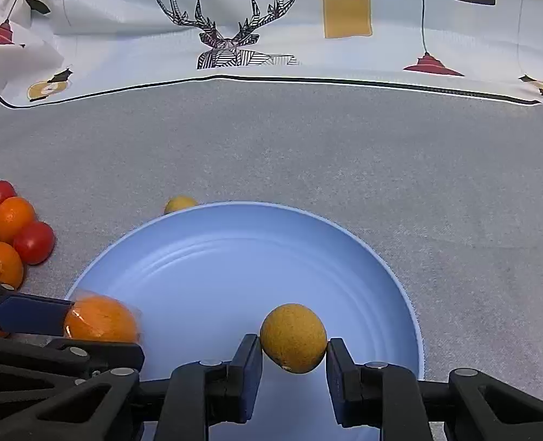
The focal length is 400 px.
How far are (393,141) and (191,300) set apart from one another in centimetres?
21.9

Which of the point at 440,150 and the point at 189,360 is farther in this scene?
the point at 440,150

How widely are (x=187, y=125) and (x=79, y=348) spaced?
0.884 feet

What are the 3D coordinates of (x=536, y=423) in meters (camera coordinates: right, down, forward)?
(0.049, 0.037, 0.056)

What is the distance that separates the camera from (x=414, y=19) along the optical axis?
1.510 ft

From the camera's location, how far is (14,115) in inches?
16.65

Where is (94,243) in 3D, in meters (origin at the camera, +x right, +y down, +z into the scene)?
(-0.132, 0.015, 0.280)

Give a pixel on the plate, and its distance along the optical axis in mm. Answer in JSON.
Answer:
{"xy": [244, 261], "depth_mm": 250}

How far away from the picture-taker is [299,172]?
318mm

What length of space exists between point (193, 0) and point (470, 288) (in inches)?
18.66

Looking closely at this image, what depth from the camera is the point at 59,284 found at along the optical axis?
0.26 m

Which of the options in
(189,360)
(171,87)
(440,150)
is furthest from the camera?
(171,87)

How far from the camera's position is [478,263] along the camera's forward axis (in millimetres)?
242

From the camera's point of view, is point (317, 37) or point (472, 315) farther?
point (317, 37)

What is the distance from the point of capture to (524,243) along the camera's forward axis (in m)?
0.25

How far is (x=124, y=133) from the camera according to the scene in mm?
371

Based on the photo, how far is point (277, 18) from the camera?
48.5 centimetres

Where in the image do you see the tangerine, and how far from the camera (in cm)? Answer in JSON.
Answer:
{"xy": [100, 318], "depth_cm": 17.4}

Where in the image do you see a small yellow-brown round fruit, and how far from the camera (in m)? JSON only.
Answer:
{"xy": [293, 336], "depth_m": 0.133}

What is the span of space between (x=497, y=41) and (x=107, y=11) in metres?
0.53
